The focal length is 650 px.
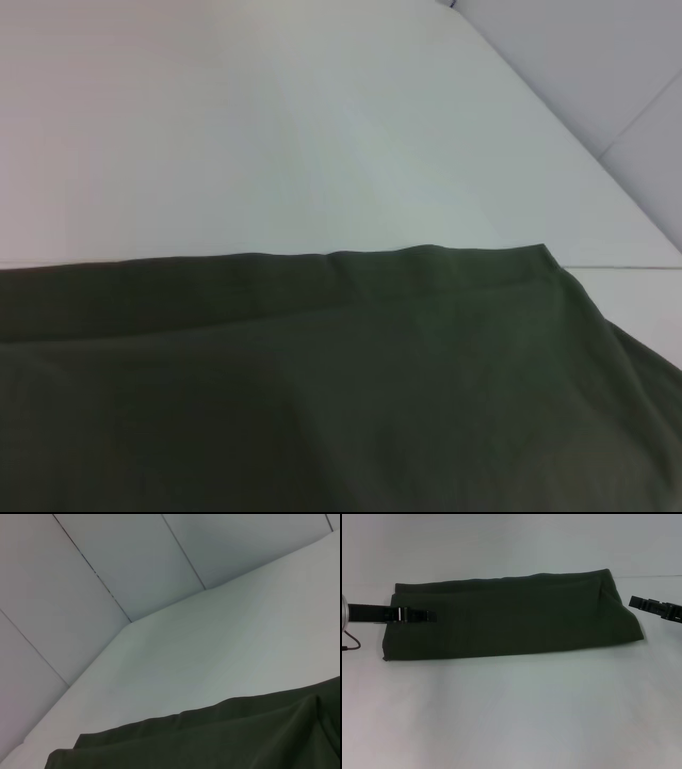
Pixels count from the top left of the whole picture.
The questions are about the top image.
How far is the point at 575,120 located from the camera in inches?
37.07

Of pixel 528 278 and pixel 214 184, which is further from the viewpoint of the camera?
pixel 528 278

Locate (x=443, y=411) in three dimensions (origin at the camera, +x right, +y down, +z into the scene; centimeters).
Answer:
(6.6, 9.1, 39.1)

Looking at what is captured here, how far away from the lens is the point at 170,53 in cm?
52.3

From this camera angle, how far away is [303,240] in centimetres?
44.2

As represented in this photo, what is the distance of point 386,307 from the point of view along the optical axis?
43.5 centimetres

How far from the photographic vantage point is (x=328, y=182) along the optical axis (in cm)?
51.0

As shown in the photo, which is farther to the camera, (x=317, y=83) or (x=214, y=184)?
(x=317, y=83)

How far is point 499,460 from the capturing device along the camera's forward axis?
38.6 centimetres

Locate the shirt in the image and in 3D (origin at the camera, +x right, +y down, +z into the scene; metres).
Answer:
(320, 394), at (-0.007, 0.073, 0.352)

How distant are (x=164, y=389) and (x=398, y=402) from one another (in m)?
0.139

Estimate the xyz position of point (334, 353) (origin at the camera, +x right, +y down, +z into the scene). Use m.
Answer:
(0.001, 0.055, 0.379)

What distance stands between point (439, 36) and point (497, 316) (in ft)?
1.889

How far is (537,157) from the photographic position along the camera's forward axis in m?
0.800

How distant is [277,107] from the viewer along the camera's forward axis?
0.553 metres

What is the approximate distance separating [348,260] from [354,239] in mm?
27

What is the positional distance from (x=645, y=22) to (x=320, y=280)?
692 mm

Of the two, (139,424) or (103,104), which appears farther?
(103,104)
